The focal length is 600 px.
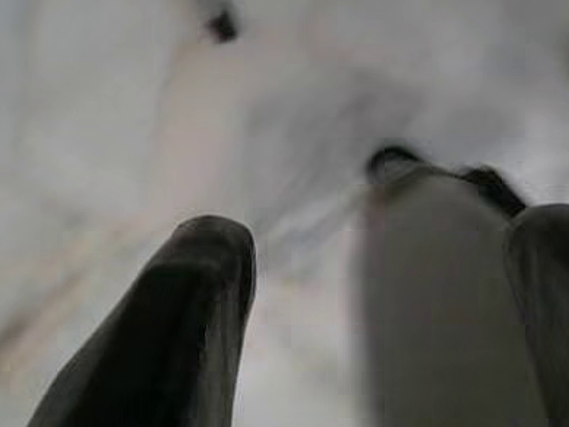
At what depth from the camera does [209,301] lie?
7.1cm

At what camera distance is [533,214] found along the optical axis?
93mm

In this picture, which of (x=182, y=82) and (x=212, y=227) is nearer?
(x=212, y=227)

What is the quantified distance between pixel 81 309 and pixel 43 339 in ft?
0.21

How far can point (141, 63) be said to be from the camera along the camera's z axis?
2.032 ft

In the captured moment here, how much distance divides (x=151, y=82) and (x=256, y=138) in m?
0.12

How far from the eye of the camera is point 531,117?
576mm

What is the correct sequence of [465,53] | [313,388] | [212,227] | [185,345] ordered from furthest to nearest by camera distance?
[313,388] > [465,53] > [212,227] > [185,345]

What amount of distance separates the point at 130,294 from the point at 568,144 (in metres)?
0.59

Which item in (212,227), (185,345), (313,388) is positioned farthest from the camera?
(313,388)

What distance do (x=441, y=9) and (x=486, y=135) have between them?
0.434 feet

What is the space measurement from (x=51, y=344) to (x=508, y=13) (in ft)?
2.00

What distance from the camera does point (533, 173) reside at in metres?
0.59

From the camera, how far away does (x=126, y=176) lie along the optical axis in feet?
2.13

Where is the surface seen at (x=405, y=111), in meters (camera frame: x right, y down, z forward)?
(0.124, -0.102, 0.593)

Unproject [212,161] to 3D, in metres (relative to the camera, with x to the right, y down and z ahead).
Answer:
(-0.073, -0.054, 0.632)

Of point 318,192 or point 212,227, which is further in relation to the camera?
point 318,192

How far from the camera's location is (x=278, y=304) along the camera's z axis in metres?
0.66

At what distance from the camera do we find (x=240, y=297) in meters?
0.09

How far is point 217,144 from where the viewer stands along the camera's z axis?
62.7 centimetres

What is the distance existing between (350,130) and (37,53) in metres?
0.33

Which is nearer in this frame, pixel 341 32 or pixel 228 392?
pixel 228 392

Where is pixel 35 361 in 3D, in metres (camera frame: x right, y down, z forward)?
(-0.285, 0.172, 0.720)
